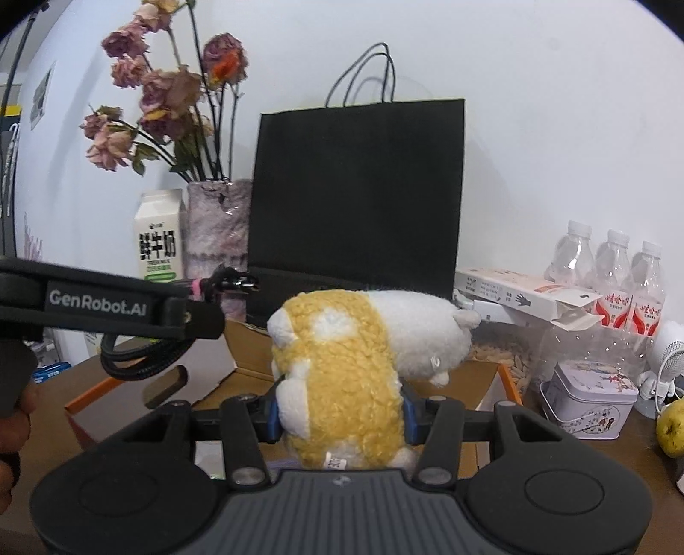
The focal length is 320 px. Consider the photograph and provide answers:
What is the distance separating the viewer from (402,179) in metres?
0.295

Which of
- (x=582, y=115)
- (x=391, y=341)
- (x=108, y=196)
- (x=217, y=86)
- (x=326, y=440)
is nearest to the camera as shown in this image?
(x=326, y=440)

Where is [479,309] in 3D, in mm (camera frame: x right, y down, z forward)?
(136, 2, 299)

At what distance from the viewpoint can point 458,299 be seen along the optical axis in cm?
31.2

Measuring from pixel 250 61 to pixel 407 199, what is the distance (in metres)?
0.426

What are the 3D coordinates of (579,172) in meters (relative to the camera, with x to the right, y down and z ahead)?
(0.310, -0.179, 0.304)

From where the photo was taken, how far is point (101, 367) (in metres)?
0.356

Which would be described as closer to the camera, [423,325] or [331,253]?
[423,325]

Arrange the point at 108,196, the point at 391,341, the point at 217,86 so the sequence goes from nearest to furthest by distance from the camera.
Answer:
the point at 391,341 → the point at 217,86 → the point at 108,196

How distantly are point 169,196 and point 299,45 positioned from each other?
328 mm

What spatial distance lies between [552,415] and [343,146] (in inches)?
14.96

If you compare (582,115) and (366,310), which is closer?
(366,310)

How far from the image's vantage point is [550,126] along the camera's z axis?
11.83 inches

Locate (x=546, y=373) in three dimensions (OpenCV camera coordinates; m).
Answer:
(0.257, 0.083, 0.337)

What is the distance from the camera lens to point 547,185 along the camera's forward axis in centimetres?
32.9

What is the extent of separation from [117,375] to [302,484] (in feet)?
0.474

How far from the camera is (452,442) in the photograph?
2.71 inches

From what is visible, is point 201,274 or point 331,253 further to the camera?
point 201,274

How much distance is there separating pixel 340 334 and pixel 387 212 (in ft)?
0.709

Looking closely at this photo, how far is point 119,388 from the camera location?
0.725 feet

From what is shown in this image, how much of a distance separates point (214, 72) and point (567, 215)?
1.447 ft

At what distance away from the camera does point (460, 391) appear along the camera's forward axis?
12.16 inches

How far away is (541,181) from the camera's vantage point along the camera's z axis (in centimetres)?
33.1
